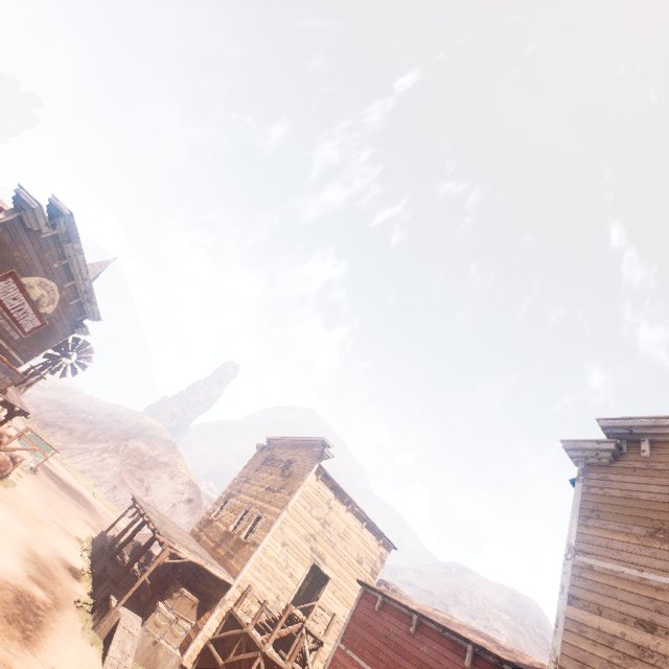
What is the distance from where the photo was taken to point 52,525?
68.3 ft

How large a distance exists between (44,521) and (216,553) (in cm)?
1090

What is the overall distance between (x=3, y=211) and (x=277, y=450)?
69.1 ft

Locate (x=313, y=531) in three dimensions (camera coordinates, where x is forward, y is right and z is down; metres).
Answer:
(19.20, -1.23, 11.31)

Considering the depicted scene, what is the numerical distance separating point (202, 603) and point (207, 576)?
2444 millimetres

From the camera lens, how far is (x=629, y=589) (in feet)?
21.8

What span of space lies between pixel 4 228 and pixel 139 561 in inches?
977

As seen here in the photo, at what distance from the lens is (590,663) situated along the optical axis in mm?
6207

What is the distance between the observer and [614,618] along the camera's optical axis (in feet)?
21.3

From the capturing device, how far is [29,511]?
64.6ft

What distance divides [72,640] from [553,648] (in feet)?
49.5

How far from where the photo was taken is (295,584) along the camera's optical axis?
707 inches

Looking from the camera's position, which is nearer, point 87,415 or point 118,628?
point 118,628

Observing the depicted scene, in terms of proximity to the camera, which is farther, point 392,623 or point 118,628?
point 118,628

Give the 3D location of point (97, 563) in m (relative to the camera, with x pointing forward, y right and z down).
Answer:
(19.25, -13.63, 13.20)

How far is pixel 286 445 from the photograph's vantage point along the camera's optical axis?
83.4ft

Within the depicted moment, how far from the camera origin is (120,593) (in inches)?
618

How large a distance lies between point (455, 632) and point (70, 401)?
84984 millimetres

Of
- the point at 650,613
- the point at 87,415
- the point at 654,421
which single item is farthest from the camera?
the point at 87,415

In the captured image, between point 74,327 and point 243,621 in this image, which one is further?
point 74,327

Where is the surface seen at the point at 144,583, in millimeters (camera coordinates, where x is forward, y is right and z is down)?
(20406, -11574, 15209)

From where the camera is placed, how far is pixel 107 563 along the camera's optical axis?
1802 centimetres

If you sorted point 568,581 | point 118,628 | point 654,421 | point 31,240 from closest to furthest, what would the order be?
point 568,581, point 654,421, point 31,240, point 118,628
